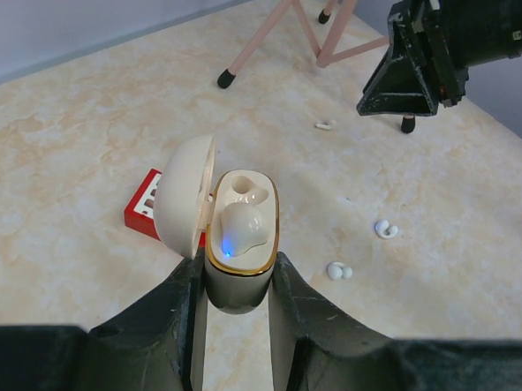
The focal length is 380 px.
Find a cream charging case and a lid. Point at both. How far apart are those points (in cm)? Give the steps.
Cream charging case: pixel (234, 215), depth ≈ 11.5 cm
Lid: pixel (182, 207), depth ≈ 11.4 cm
Gap across the image ≈ 1.6 cm
Depth gap = 11.5 − 11.4 = 0.1 cm
Distance = √(gap across the image² + depth gap²) = √(1.6² + 0.1²) = 1.6 cm
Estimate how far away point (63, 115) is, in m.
0.48
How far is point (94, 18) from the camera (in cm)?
55.6
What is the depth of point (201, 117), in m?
0.53
